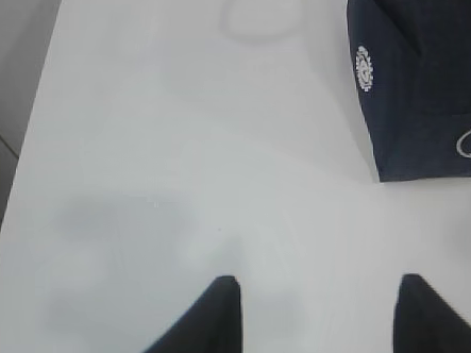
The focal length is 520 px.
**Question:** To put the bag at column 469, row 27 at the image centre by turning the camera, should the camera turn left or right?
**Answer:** right

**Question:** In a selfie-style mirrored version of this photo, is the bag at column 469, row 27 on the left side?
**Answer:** yes

